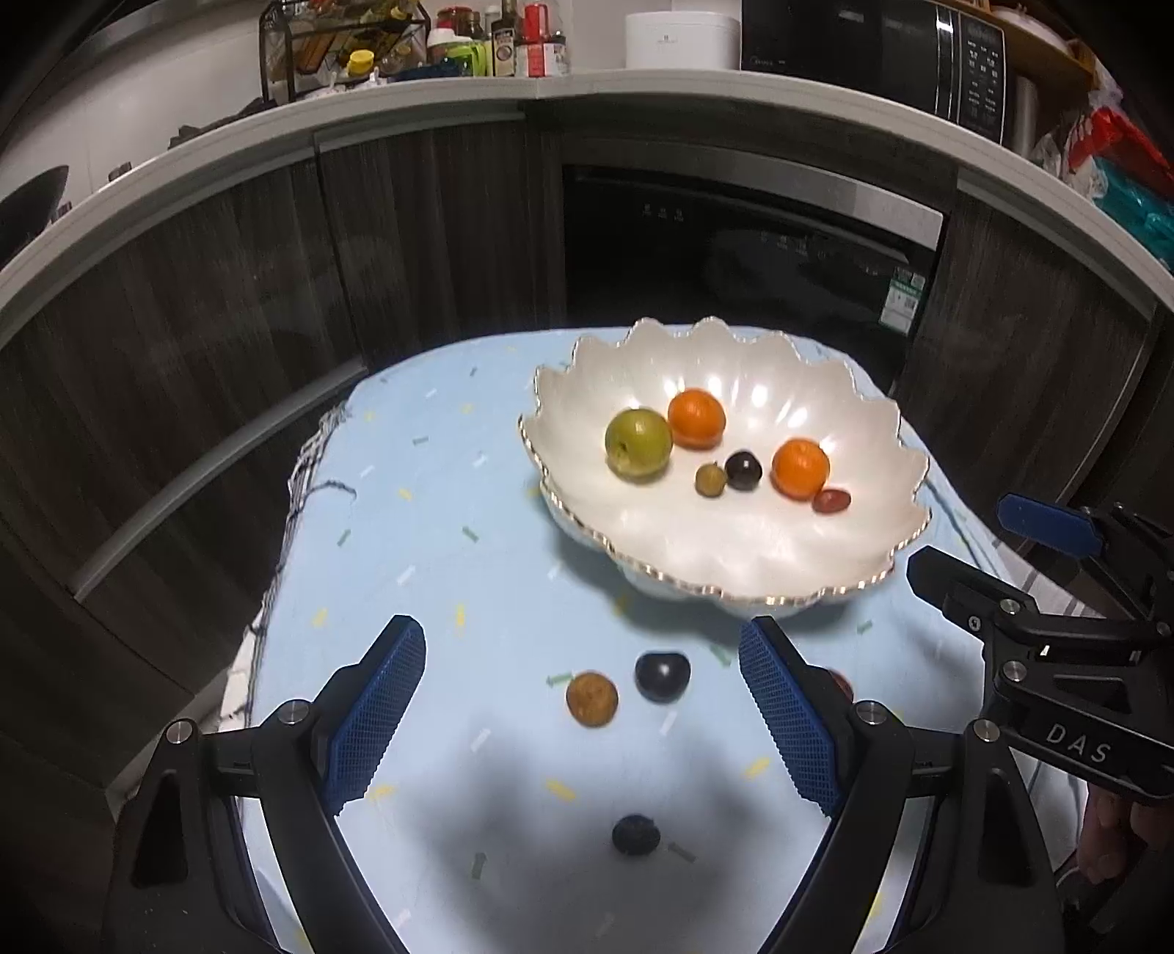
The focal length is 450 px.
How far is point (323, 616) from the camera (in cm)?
24.6
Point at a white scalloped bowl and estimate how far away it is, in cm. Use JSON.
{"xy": [756, 551], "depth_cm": 27.6}
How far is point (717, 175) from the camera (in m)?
0.469
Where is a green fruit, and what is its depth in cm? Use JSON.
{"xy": [637, 442], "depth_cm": 29.8}
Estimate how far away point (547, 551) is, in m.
0.289
